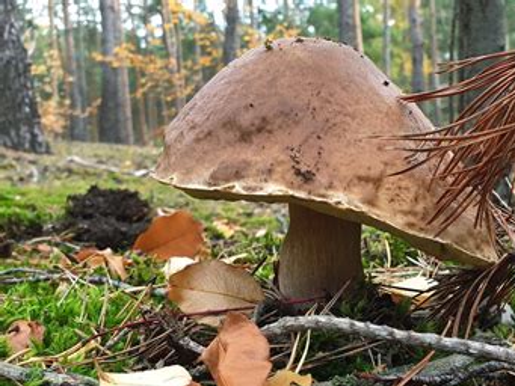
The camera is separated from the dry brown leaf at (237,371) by 37.0 centimeters.
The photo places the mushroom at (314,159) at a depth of 39.7 centimeters.
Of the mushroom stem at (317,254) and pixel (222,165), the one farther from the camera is the mushroom stem at (317,254).
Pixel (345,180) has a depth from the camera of 39.3 centimeters.
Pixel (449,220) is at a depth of 41.3 centimeters.
